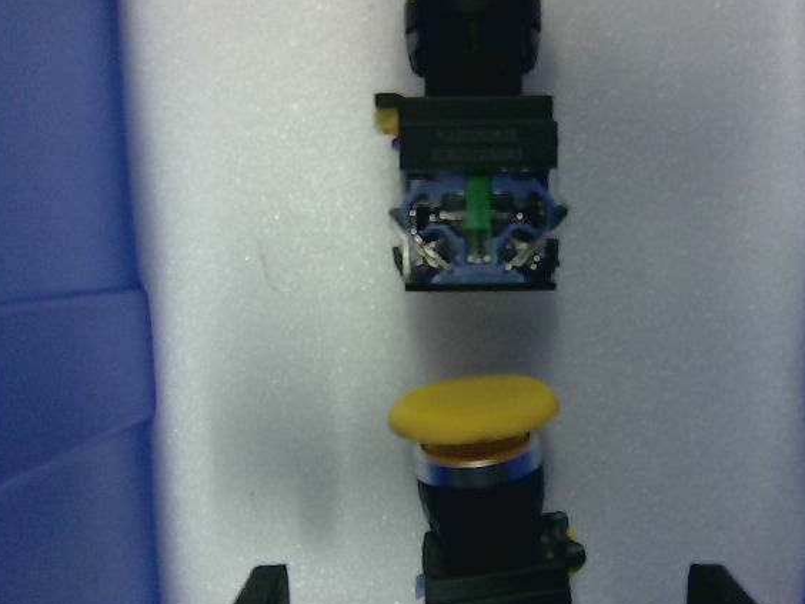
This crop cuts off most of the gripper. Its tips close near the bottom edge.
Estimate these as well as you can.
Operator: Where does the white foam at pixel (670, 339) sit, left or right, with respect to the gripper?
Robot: right
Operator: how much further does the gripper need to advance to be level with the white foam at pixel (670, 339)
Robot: 1.7 cm
